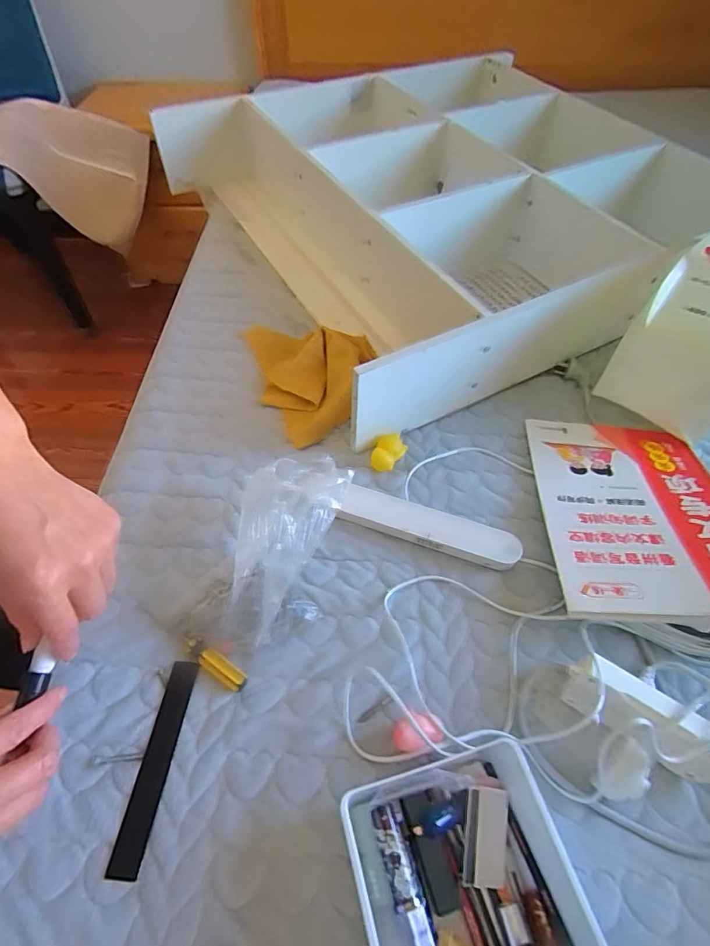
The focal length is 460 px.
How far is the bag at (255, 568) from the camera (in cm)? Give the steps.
Endpoints: (319, 457), (215, 648)
Actual size: about 21.7 cm
Size in the image = sqrt((319 - 215)^2 + (648 - 457)^2) = 217 px
Distance = focal length * actual size / size in the image = 460 * 21.7 / 217 = 46.0 cm
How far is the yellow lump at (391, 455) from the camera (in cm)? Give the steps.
Endpoints: (389, 434), (389, 472)
Actual size: about 4.9 cm
Size in the image = 472 - 434 = 38 px
Distance = focal length * actual size / size in the image = 460 * 4.9 / 38 = 59.3 cm
